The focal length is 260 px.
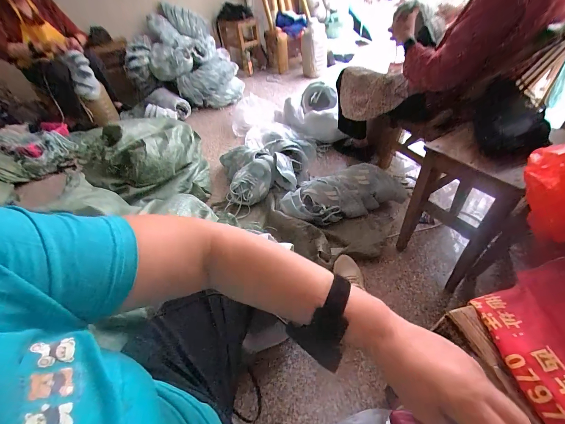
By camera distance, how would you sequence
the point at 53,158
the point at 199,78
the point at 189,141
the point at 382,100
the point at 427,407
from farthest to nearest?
1. the point at 199,78
2. the point at 53,158
3. the point at 189,141
4. the point at 382,100
5. the point at 427,407

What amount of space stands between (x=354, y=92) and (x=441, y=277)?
74.6cm

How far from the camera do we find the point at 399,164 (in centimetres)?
132.9

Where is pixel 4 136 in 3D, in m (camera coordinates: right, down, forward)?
(-1.791, -0.487, 1.684)

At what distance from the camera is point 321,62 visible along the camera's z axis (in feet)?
7.41

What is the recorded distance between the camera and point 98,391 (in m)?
0.18

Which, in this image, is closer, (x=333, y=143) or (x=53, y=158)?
(x=333, y=143)

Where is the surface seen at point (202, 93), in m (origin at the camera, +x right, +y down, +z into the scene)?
(-0.650, -0.962, 2.118)

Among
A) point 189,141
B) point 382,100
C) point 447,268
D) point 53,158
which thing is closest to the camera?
point 447,268

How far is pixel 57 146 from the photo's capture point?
173.6 centimetres

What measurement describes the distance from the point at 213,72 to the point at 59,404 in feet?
7.91

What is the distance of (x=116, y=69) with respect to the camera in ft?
7.19

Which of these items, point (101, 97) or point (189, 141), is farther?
point (101, 97)

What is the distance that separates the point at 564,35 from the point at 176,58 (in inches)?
85.94

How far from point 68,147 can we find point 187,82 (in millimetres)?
954

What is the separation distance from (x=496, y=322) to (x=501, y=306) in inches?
1.22

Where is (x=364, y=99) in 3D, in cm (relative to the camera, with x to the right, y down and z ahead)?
(32.0, -44.3, 102.6)

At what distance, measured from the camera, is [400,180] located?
121.2cm

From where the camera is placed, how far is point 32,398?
15.6cm

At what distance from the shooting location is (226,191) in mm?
1329

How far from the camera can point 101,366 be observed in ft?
0.62

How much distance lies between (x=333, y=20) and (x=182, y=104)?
1.38 metres

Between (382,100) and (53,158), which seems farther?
(53,158)
